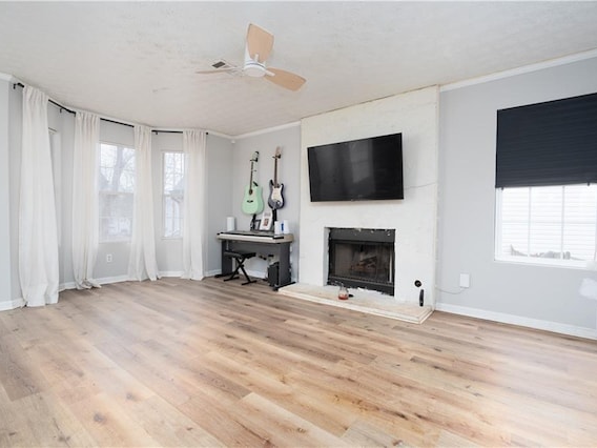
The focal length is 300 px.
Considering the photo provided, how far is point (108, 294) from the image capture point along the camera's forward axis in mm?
4014

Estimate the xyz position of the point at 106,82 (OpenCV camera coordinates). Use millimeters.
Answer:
(-2179, -1605, 3420)

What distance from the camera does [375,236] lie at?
4016 millimetres

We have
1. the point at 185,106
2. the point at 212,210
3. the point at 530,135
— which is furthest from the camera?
the point at 212,210

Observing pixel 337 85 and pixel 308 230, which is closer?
pixel 337 85

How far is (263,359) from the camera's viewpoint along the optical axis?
228 centimetres

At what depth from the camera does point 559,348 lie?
2.48 meters

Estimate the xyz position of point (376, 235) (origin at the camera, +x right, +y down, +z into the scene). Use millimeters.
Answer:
(1050, 149, 4008)

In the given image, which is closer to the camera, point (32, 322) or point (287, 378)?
point (287, 378)

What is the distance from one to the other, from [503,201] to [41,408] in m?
4.11

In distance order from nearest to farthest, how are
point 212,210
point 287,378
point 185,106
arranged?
point 287,378 → point 185,106 → point 212,210

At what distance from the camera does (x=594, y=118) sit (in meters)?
2.68

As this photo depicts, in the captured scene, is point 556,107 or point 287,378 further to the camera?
point 556,107

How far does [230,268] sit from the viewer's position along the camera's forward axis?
17.6ft

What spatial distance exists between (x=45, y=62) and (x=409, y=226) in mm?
4256

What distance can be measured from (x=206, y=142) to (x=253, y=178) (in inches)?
41.1

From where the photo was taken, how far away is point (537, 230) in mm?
3016

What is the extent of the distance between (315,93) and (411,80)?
1092mm

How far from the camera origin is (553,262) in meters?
2.92

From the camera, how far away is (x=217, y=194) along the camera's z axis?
18.3 feet

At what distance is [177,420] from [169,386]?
36 cm

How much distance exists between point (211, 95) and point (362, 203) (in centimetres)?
237

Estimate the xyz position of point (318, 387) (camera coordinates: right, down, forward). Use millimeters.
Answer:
(130, 1037, 1899)
